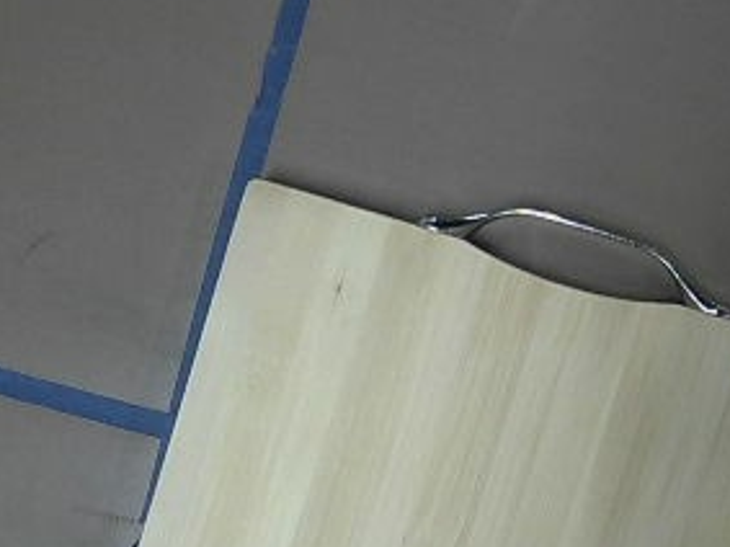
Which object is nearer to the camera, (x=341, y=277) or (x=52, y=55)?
(x=341, y=277)

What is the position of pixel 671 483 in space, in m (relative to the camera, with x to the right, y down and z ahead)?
(0.111, 0.076, 0.420)

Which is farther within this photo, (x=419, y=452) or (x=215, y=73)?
(x=215, y=73)

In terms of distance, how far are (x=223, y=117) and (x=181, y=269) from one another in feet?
0.193

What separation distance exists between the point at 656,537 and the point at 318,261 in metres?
0.159

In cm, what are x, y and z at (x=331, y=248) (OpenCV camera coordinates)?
(-1.2, -0.9, 44.2)

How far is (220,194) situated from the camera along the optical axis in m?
0.460

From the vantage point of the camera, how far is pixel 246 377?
0.445m

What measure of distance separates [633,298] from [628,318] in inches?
0.47

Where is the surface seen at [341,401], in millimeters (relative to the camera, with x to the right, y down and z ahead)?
(-8, 47, 439)

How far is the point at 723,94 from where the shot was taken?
1.414 ft

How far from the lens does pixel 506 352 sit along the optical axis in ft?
1.414

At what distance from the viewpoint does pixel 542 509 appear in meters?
0.426

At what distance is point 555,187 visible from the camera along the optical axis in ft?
1.444

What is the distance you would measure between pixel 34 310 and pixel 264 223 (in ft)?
0.314

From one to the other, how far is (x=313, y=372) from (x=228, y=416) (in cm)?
3.5

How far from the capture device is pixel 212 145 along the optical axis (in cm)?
46.1

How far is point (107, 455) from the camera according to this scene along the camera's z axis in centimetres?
46.4

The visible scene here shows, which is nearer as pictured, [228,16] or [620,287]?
[620,287]

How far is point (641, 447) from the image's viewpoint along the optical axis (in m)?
0.422

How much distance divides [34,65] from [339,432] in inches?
7.03
